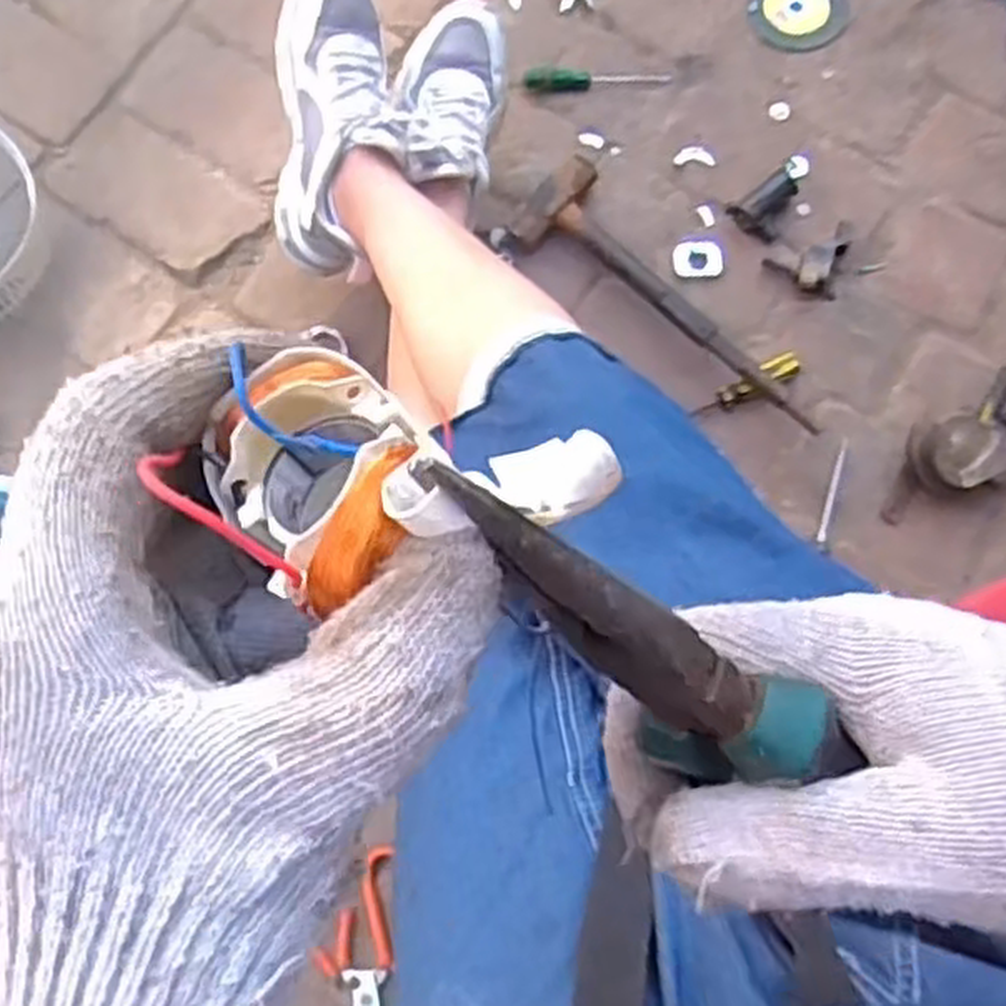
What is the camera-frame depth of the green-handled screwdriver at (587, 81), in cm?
106.5
